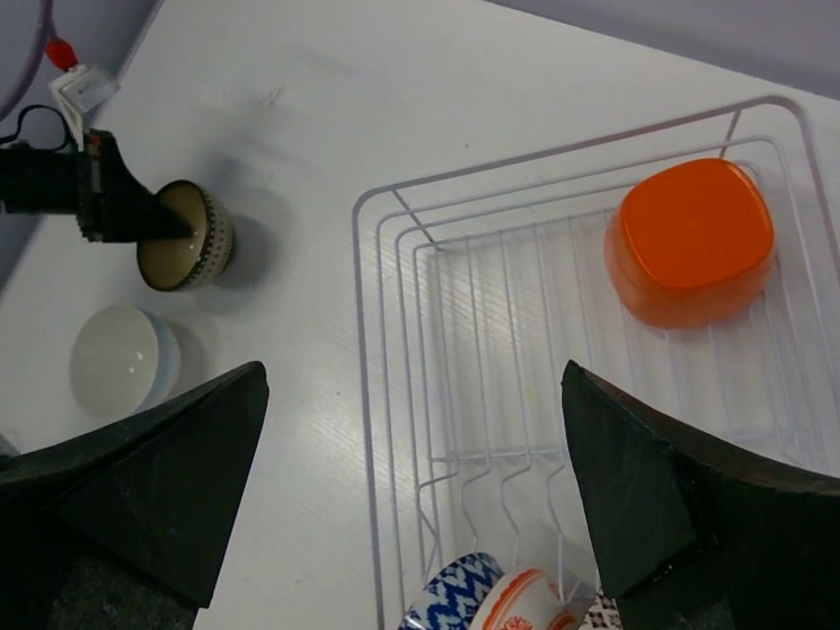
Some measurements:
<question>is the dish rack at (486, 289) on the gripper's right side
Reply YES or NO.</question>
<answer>YES</answer>
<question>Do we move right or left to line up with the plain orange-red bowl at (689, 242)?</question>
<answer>Right</answer>
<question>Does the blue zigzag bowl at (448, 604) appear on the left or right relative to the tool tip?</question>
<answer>Right</answer>
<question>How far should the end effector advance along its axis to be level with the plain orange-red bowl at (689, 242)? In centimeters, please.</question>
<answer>16.7 centimeters</answer>
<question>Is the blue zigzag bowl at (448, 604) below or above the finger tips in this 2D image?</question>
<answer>Below</answer>
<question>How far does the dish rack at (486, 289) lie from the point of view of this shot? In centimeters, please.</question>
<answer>47.4 centimeters</answer>
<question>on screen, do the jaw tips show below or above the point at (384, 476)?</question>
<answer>Above</answer>
